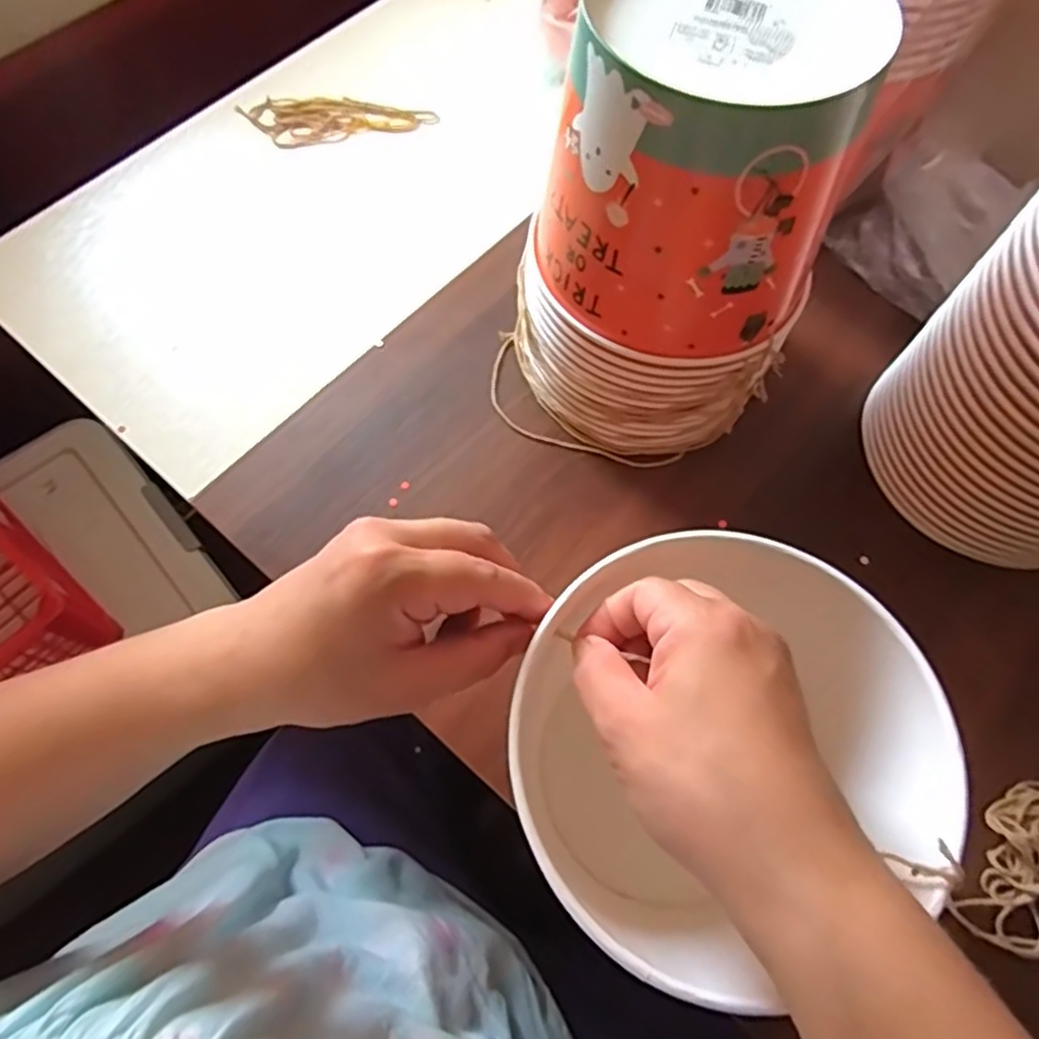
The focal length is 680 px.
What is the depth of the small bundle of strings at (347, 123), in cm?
57.0
